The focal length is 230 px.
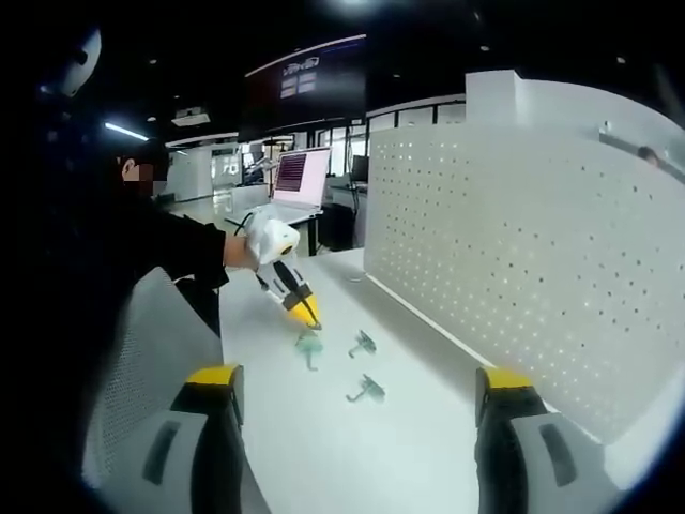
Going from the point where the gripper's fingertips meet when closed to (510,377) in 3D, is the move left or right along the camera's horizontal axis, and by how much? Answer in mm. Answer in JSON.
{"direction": "right", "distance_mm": 61}

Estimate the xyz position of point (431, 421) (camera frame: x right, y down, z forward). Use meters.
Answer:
(0.101, 0.208, 0.230)

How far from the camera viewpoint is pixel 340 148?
5.406 meters

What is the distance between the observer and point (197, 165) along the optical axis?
4402 mm

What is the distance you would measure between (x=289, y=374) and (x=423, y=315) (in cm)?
28.1

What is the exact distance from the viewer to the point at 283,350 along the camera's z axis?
1.127ft

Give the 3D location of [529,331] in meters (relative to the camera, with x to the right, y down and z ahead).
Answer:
(0.247, 0.097, 0.240)

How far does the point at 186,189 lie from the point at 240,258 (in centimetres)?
610.8

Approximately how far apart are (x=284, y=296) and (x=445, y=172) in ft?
1.083

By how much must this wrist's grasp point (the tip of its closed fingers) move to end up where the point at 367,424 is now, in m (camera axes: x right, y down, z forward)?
(0.005, 0.148, 0.103)

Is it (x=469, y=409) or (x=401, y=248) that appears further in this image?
(x=401, y=248)

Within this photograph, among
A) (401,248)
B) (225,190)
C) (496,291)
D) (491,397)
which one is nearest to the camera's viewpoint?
(491,397)

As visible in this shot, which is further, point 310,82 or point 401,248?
point 310,82

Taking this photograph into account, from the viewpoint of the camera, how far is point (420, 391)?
0.914 feet

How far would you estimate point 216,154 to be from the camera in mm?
4424

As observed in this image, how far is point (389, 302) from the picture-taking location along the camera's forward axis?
494 millimetres

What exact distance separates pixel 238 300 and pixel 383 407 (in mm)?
386

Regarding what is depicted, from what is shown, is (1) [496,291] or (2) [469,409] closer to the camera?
(2) [469,409]

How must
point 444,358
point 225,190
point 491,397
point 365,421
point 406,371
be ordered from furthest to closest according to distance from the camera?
point 225,190, point 444,358, point 406,371, point 365,421, point 491,397

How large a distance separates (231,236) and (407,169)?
0.347 meters

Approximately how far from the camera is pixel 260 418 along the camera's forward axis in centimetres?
22.3

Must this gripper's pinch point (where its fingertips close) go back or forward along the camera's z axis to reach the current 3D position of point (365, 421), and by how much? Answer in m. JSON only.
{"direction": "forward", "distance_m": 0.108}

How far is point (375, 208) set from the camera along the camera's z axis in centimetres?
51.7

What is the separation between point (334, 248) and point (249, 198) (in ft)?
7.781

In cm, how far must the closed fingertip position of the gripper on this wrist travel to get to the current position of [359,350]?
24.7

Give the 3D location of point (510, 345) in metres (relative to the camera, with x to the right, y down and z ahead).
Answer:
(0.237, 0.126, 0.270)

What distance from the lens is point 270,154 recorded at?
13.884ft
